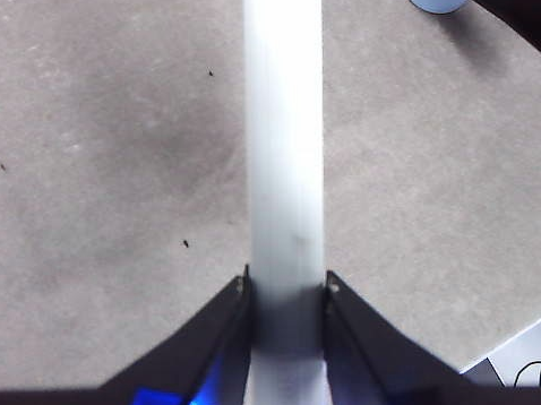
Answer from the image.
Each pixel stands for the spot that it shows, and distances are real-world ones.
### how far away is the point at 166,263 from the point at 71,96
13.1 centimetres

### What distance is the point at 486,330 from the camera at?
33.7 centimetres

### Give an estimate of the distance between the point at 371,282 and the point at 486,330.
8.1 centimetres

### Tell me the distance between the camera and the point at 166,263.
32.7 centimetres

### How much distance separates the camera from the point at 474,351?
33.3 centimetres

